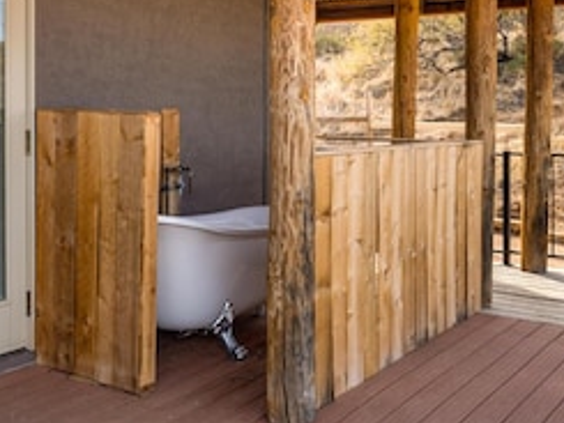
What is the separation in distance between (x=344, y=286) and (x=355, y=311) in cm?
16

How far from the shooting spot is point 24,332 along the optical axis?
3.89m

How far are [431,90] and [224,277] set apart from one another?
14037 mm

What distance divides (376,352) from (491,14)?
243 cm

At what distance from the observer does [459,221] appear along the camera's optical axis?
180 inches

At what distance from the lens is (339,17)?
27.2ft

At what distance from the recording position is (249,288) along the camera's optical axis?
13.5ft

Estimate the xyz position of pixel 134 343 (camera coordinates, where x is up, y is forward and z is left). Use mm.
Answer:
(-575, 3478, 656)

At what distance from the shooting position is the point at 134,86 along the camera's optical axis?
426 centimetres

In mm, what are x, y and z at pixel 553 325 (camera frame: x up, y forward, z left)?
(-680, 4642, -1666)

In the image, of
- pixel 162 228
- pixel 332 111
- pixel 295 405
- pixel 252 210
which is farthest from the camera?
pixel 332 111

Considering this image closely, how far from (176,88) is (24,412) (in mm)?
2056

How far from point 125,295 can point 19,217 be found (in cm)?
76

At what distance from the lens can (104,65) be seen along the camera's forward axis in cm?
407

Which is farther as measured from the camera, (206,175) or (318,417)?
(206,175)

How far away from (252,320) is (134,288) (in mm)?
1371

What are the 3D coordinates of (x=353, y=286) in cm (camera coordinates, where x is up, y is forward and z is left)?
(-34, 357, -34)

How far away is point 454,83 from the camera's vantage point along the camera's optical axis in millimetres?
16914

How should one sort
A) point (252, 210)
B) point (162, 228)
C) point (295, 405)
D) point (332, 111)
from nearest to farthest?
1. point (295, 405)
2. point (162, 228)
3. point (252, 210)
4. point (332, 111)

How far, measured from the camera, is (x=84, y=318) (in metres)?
3.67

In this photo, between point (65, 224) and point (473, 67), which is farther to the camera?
point (473, 67)

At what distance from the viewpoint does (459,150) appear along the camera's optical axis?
4.45 m
